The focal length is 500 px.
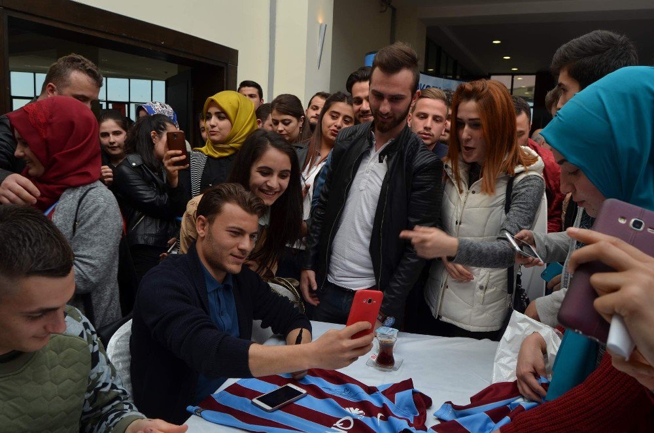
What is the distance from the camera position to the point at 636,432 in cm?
100

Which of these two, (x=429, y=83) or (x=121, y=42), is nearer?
(x=121, y=42)

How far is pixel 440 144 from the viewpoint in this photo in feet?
9.81

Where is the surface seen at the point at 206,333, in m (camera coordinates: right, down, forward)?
(-0.35, 0.34, 1.46)

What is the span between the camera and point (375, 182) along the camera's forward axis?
7.63 ft

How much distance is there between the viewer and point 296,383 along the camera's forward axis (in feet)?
5.13

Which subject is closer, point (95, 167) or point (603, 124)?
point (603, 124)

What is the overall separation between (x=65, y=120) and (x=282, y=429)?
4.97ft

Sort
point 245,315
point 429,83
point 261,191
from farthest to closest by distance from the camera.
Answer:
point 429,83 → point 261,191 → point 245,315

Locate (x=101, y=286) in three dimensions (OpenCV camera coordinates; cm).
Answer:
(-93, 29, 208)

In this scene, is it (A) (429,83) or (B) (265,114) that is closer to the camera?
(B) (265,114)

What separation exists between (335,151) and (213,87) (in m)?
3.68

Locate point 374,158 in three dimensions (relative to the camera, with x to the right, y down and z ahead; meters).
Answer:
(0.22, -0.27, 2.36)

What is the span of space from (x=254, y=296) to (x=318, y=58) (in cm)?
474

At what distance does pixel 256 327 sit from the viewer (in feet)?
7.07

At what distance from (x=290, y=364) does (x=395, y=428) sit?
0.33 meters

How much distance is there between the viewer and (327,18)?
6371mm

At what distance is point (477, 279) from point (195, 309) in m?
1.16

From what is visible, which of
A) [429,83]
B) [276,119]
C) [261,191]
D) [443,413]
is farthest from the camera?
[429,83]

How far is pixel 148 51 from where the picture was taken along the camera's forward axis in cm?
478

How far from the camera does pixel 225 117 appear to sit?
10.5 feet

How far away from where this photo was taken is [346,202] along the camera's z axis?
238 centimetres

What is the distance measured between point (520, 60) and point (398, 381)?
1441 centimetres
